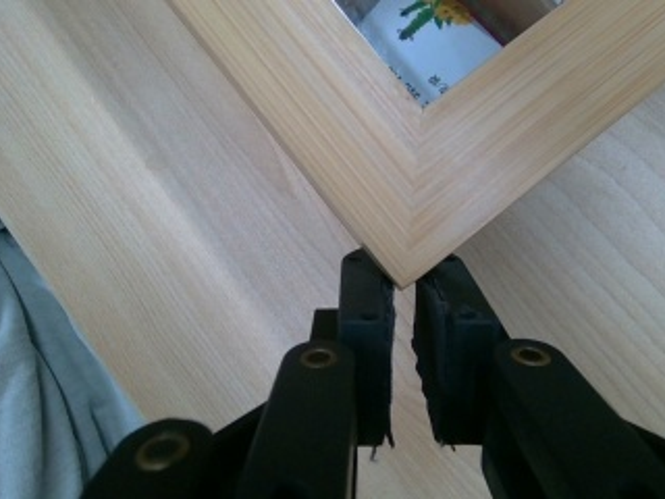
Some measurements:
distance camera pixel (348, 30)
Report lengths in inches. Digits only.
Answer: 3.4
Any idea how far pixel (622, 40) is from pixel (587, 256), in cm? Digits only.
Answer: 12.1
